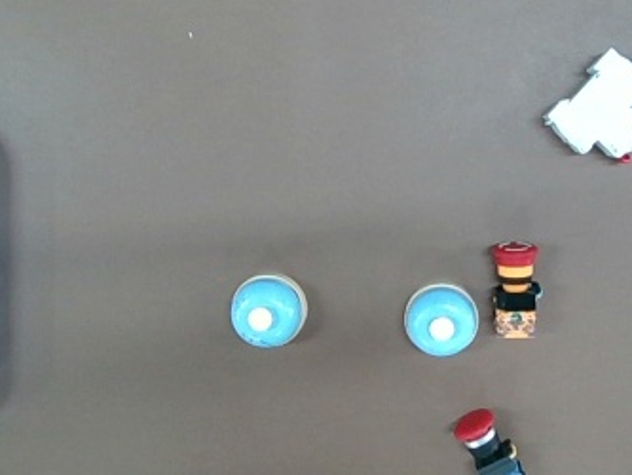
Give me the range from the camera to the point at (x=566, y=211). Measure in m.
0.603
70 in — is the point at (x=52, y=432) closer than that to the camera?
Yes.
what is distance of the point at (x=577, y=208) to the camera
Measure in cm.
60.1
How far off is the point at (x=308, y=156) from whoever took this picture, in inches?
25.1
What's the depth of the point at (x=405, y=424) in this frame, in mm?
656
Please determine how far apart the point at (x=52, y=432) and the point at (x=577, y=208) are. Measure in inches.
20.4
